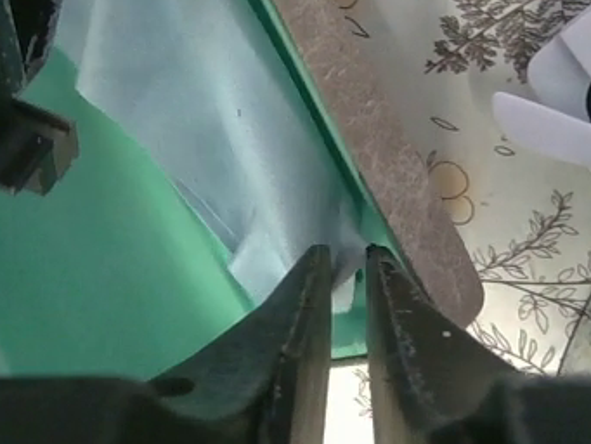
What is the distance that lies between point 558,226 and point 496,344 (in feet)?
0.118

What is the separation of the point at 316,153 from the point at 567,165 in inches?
2.26

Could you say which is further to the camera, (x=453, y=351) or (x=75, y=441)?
(x=453, y=351)

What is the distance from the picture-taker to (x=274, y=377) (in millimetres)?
81

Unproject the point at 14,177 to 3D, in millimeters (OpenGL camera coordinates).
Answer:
(-40, 6, -101)

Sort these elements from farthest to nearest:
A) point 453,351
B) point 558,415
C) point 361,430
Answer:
1. point 361,430
2. point 453,351
3. point 558,415

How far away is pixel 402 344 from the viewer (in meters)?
0.090

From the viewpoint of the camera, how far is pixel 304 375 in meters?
0.093

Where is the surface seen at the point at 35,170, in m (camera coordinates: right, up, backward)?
(-0.038, 0.008, -0.103)

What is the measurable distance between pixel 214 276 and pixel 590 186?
10.0 centimetres

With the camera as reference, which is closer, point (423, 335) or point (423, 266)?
point (423, 335)

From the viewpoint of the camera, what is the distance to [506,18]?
14.7cm

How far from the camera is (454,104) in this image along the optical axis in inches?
6.24

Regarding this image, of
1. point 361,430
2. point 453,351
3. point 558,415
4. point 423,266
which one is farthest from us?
point 361,430

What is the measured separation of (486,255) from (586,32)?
0.062 metres

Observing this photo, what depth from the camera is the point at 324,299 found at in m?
0.134

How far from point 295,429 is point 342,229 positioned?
75 mm

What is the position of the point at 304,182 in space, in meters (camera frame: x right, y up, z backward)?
(0.002, 0.009, -0.150)

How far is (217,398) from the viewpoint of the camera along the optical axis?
2.86 inches

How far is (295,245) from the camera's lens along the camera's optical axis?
0.151 m

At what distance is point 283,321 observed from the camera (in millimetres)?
101
